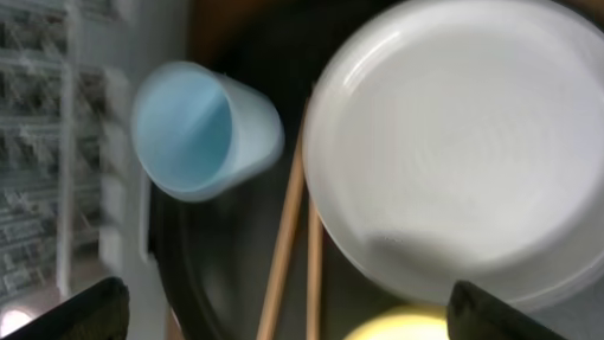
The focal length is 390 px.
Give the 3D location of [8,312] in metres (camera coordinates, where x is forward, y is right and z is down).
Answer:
(0.282, -0.222, 0.108)

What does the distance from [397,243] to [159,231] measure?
196 millimetres

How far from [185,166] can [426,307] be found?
0.183 meters

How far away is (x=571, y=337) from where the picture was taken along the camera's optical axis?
0.235 metres

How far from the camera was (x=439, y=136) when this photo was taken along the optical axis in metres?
0.251

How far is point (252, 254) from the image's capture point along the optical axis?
315 millimetres

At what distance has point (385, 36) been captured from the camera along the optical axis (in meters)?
0.248

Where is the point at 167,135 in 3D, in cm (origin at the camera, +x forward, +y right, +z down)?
(25.1, -8.9, -2.3)

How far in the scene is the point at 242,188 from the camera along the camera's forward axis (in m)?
0.313

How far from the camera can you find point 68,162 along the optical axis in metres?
0.249

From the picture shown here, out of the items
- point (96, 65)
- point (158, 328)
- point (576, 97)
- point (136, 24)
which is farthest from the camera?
point (158, 328)

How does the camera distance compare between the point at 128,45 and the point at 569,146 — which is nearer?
the point at 569,146

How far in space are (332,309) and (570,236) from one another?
162mm

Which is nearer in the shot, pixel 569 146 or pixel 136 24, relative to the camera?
pixel 569 146

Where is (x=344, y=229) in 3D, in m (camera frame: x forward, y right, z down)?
(0.270, 0.029, 0.041)

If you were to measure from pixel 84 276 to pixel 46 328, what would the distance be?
0.814 ft

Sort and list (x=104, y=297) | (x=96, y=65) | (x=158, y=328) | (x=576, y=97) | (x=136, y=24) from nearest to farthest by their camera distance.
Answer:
(x=104, y=297), (x=576, y=97), (x=96, y=65), (x=136, y=24), (x=158, y=328)

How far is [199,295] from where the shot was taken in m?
0.341

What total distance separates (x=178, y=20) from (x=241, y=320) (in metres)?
0.256

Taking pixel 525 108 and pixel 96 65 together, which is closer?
pixel 525 108

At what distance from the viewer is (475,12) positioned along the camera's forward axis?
0.228m

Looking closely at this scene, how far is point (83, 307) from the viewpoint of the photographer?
75 mm
